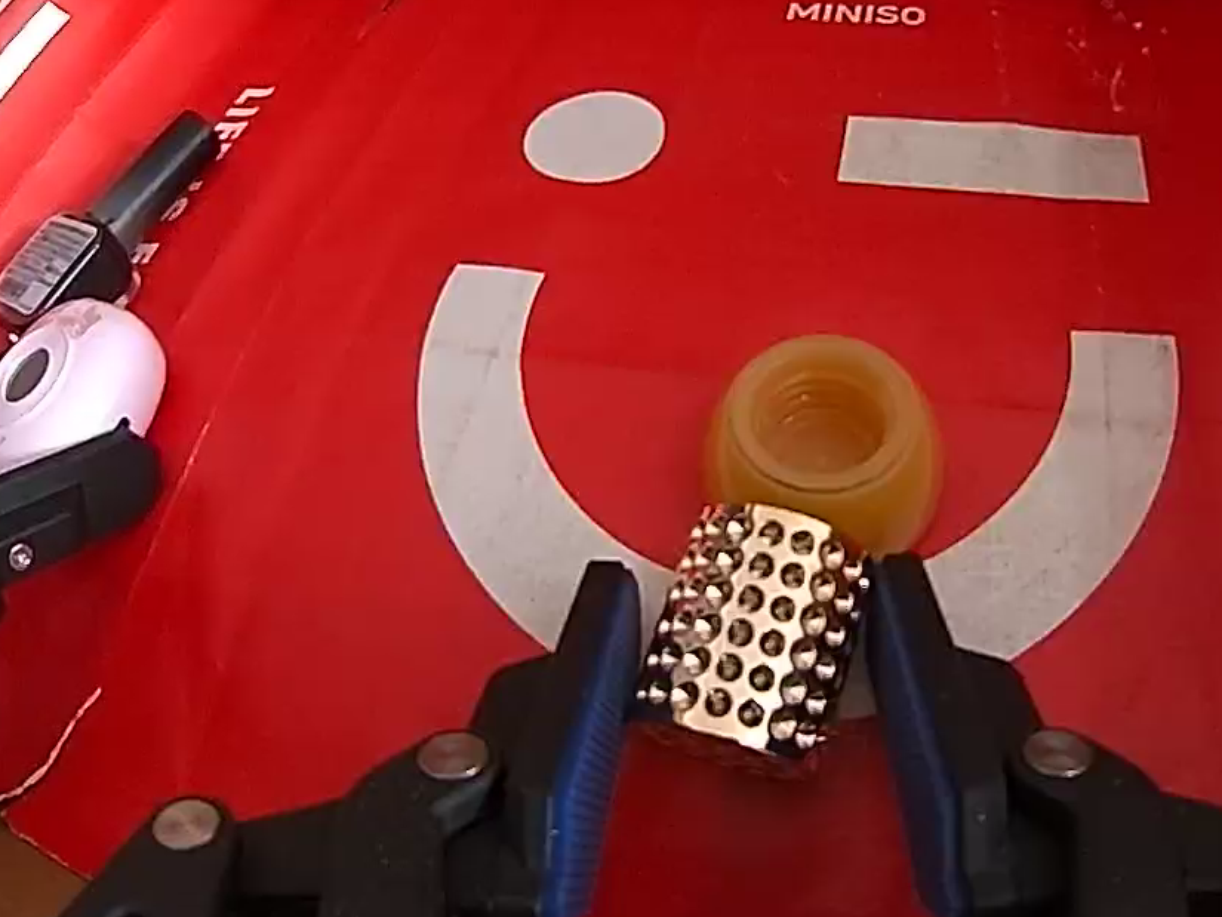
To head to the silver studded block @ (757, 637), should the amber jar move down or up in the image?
Down

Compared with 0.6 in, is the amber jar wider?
Yes

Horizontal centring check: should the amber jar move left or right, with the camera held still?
Left

